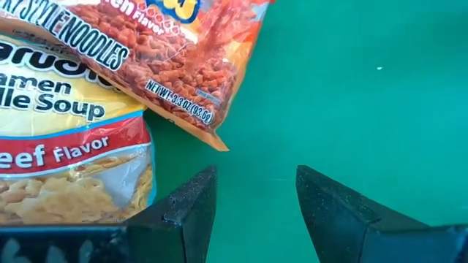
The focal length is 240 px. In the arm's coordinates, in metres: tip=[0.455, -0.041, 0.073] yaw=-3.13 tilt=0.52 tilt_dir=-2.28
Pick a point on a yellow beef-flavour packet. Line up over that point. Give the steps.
Yellow beef-flavour packet: at (66, 156)
Where the gripper would land: (218, 163)
Offset right in the picture ≈ -0.083 m
Offset up in the picture ≈ 0.009 m
Picture right, in the arm's axes = (cos(yaw), sin(yaw)) = (cos(-3.13), sin(-3.13)) = (-1.000, -0.012)
Picture up, in the arm's axes = (-sin(yaw), cos(yaw)) = (0.012, -1.000)
Move = offset right × picture right + offset up × picture up = -0.083 × (-1.000, -0.012) + 0.009 × (0.012, -1.000) = (0.083, -0.008) m
Target = tip + move = (0.455, -0.041) + (0.083, -0.008) = (0.538, -0.049) m
Length of the move = √(0.083² + (-0.008)²) = 0.083 m
Lined up to begin with (within 0.02 m)? 0.083 ≥ 0.02, so no
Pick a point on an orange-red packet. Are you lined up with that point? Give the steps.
Orange-red packet: at (172, 61)
Where the gripper would land: (218, 163)
Offset right in the picture ≈ -0.035 m
Offset up in the picture ≈ 0.058 m
Picture right, in the arm's axes = (cos(yaw), sin(yaw)) = (cos(-3.13), sin(-3.13)) = (-1.000, -0.012)
Picture up, in the arm's axes = (-sin(yaw), cos(yaw)) = (0.012, -1.000)
Move = offset right × picture right + offset up × picture up = -0.035 × (-1.000, -0.012) + 0.058 × (0.012, -1.000) = (0.036, -0.058) m
Target = tip + move = (0.455, -0.041) + (0.036, -0.058) = (0.491, -0.099) m
Length of the move = √(0.036² + (-0.058)²) = 0.068 m
Lined up (within 0.02 m)? 0.068 ≥ 0.02, so no
